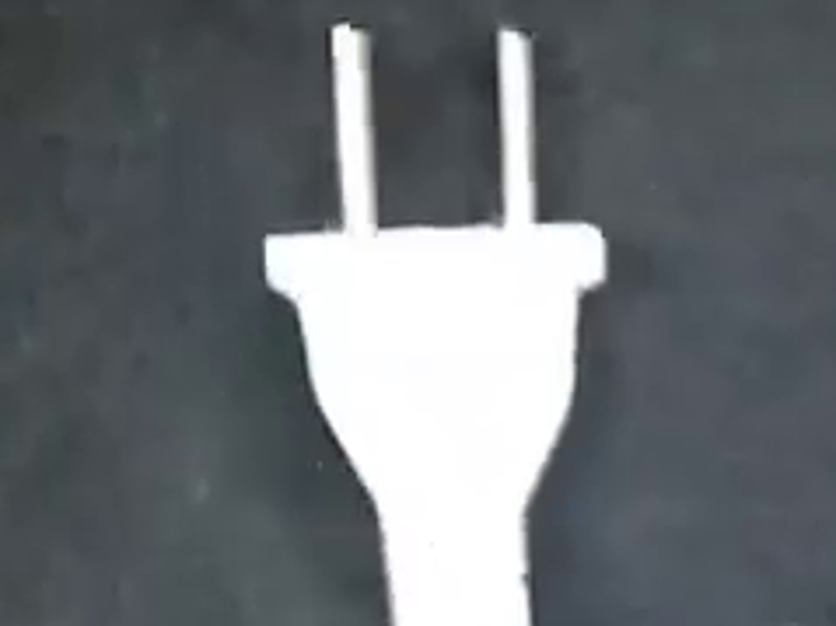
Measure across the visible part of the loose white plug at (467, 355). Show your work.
True span ≈ 2.0 cm
Edge pixels: (319, 408), (579, 316)
Apparent span = sqrt((579 - 319)^2 + (408 - 316)^2) = 276 px
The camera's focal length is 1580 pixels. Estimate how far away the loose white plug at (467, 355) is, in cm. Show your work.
Depth = focal length * true span / apparent span = 1580 * 2.0 / 276 = 11.4 cm
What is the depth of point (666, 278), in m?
0.132
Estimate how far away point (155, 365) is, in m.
0.129
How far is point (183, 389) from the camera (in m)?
0.130
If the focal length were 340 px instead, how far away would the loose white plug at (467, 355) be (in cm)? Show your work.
Depth = focal length * true span / apparent span = 340 * 2.0 / 276 = 2.5 cm
